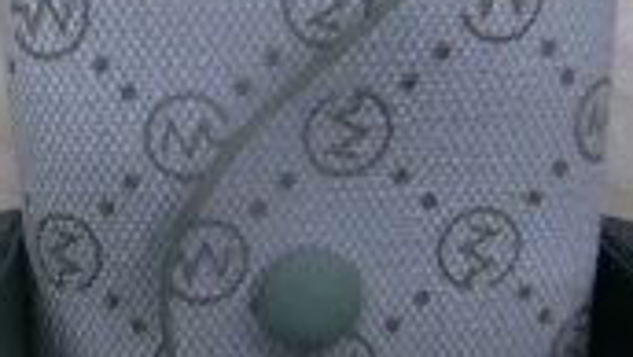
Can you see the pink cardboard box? no
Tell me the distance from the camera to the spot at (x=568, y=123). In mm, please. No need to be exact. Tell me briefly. Roughly 79 mm from the viewpoint.
